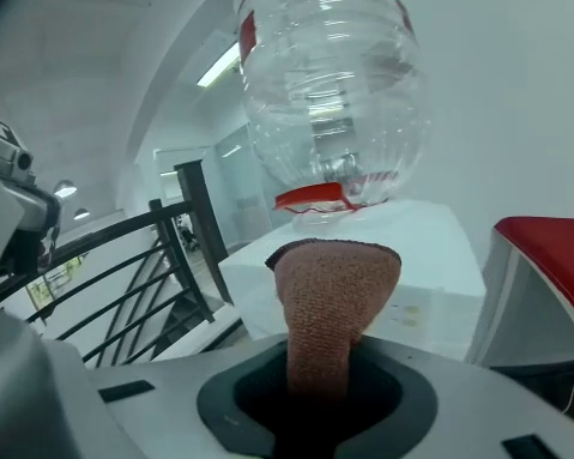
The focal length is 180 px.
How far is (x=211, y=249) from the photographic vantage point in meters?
1.381

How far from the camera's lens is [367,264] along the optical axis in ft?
0.264

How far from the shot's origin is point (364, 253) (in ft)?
0.276

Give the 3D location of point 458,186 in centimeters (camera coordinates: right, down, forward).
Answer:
(48.0, -13.7, 37.4)

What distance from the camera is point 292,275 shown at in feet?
0.289

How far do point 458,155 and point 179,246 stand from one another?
60.98 inches

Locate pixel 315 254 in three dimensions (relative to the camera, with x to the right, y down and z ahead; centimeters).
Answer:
(1.4, 1.3, 8.9)

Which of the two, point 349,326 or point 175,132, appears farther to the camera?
point 175,132

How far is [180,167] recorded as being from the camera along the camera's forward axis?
1205 mm

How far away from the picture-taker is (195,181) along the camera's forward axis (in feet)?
4.171

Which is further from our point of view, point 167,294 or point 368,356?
point 167,294

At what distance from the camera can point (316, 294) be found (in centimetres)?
7.6

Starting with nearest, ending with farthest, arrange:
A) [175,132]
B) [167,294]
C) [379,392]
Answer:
[379,392] < [167,294] < [175,132]

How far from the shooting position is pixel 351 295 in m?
0.073

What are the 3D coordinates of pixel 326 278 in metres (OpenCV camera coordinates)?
(0.018, 0.023, 0.079)

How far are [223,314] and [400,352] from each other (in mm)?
1631

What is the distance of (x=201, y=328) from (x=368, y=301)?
1613mm

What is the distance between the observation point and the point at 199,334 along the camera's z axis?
4.057ft

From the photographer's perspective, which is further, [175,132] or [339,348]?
[175,132]

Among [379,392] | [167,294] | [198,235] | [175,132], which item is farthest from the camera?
[175,132]

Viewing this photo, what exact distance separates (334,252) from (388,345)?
54 mm
